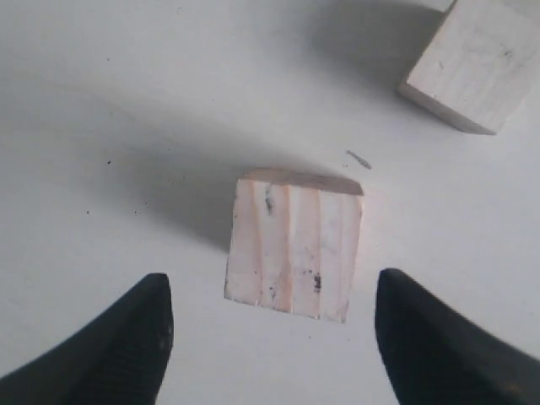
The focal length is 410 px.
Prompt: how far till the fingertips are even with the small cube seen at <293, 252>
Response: 0.041 metres

